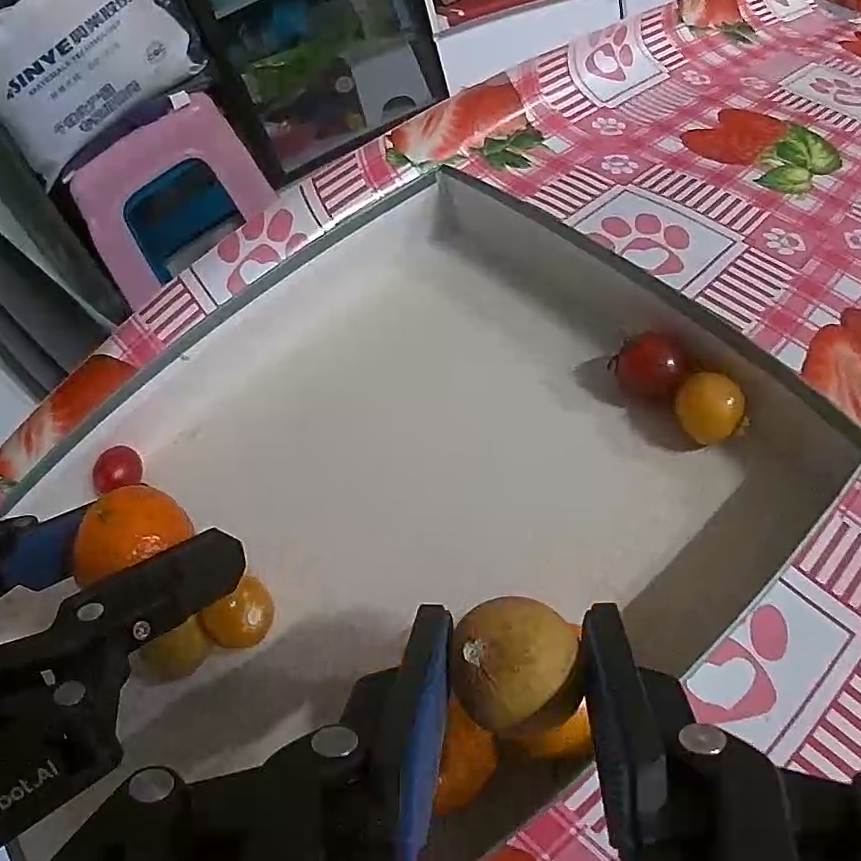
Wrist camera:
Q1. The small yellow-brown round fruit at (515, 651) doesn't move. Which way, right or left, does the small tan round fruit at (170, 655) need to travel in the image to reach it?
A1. right

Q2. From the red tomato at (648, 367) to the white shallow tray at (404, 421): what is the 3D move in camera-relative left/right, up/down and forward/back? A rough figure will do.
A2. 0.08m left, 0.02m down, 0.03m forward

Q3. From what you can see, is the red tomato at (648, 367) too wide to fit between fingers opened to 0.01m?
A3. yes

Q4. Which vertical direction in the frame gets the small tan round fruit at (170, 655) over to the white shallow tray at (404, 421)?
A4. up

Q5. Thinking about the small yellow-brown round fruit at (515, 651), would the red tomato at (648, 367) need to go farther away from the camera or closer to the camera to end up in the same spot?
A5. closer

